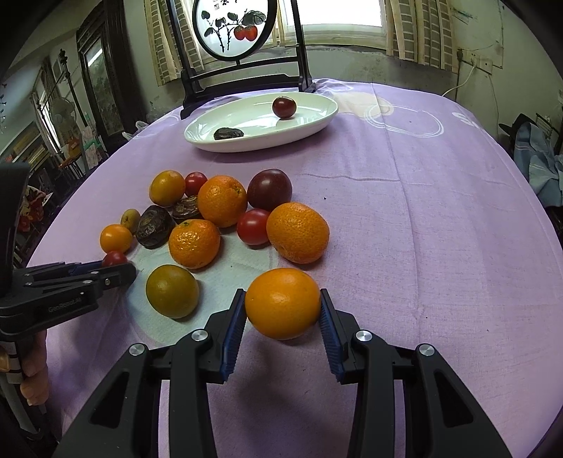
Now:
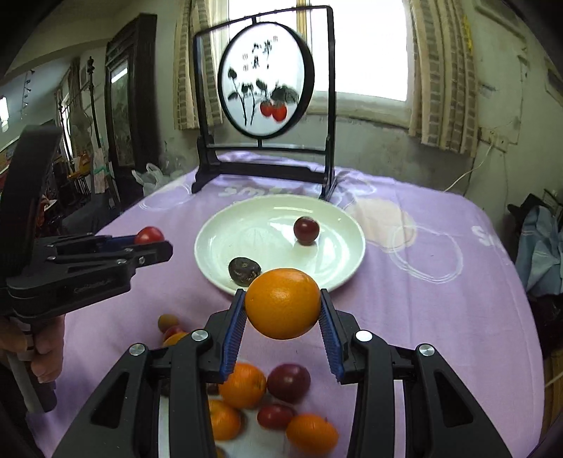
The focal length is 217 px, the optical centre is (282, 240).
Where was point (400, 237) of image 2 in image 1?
[377, 110]
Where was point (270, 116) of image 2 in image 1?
[244, 38]
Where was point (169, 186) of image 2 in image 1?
[158, 120]
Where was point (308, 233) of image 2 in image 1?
[285, 109]
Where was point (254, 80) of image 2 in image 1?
[226, 14]
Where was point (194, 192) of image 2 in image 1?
[183, 118]
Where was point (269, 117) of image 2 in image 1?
[242, 39]
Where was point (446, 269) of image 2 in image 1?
[426, 130]
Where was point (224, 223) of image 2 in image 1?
[211, 120]
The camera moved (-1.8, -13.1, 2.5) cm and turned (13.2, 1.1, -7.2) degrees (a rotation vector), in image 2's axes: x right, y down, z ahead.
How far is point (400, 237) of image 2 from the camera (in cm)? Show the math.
In image 1: (377, 110)
Lens distortion: too large to triangulate
Depth ≈ 34.6 cm
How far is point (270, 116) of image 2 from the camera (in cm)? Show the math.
In image 1: (244, 38)
Lens distortion: too large to triangulate
Depth ≈ 41.8 cm
